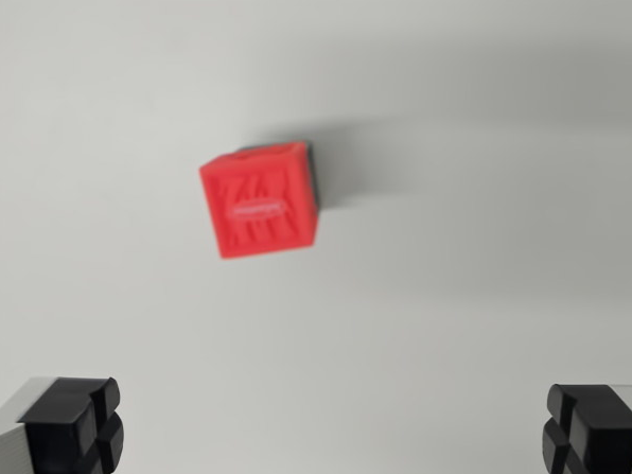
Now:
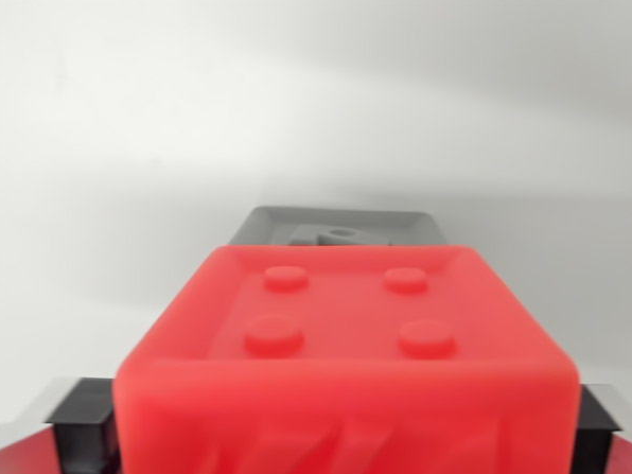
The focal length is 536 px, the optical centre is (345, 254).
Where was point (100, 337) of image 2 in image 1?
[184, 218]
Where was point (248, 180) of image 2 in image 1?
[233, 139]
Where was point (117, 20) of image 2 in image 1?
[171, 84]
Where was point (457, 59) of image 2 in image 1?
[305, 75]
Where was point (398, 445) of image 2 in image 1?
[264, 179]
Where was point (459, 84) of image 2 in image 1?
[308, 85]
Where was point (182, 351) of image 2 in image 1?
[212, 168]
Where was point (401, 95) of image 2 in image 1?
[286, 93]
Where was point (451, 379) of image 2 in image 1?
[272, 162]
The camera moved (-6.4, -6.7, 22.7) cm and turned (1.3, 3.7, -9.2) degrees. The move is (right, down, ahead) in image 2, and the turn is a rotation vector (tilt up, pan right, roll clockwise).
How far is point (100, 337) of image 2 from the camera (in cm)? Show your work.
Same point in image 1: (184, 218)
Lens distortion: small
Without the rotation = (184, 218) rotated by (-1.3, -3.7, 9.2) degrees = (153, 201)
Shift in y = 201 − 337 = -136 px
Pixels from centre = 201 − 254 = -53 px
Depth = (focal length × move down − pixels from centre × move ahead) / shift = (536 × (-6.7) − (-53) × 22.7) / (-136) = (-3591.2 − (-1203.1)) / (-136) = -2388.1 / (-136) = 17.6 cm
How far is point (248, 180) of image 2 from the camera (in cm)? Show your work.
Same point in image 1: (233, 139)
Lens distortion: small
Without the rotation = (233, 139) rotated by (-1.3, -3.7, 9.2) degrees = (216, 131)
Shift in y = 131 − 180 = -49 px
Pixels from centre = 131 − 254 = -123 px
Depth = (focal length × move down − pixels from centre × move ahead) / shift = (536 × (-6.7) − (-123) × 22.7) / (-49) = (-3591.2 − (-2792.1)) / (-49) = -799.1 / (-49) = 16.3 cm
